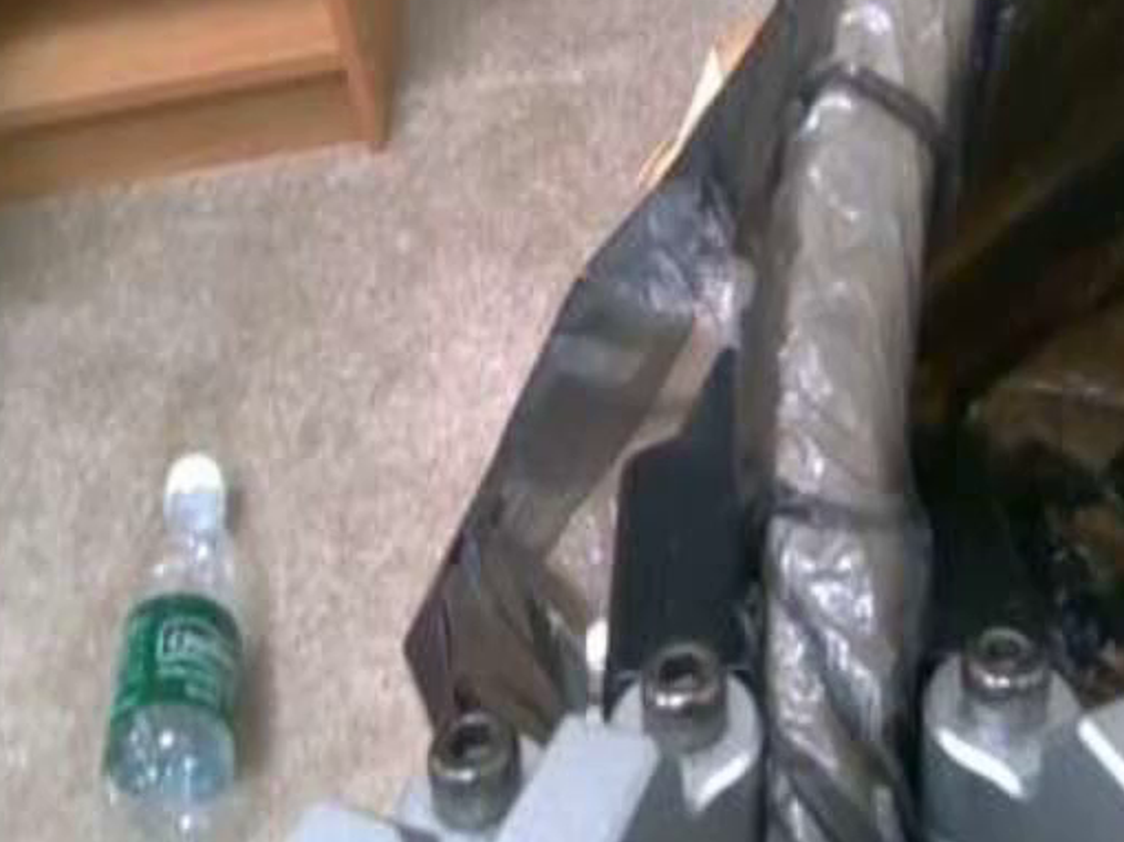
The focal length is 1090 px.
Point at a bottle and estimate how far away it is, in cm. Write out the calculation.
Location: (181, 642)
Opposite edges: (122, 652), (243, 663)
Apparent size = sqrt((243 - 122)^2 + (663 - 652)^2) = 121 px
Physical size ≈ 6.1 cm
Depth = focal length * physical size / apparent size = 1090 * 6.1 / 121 = 55.0 cm
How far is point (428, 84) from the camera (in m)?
0.870
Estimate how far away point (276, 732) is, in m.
0.579
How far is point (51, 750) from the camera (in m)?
0.589
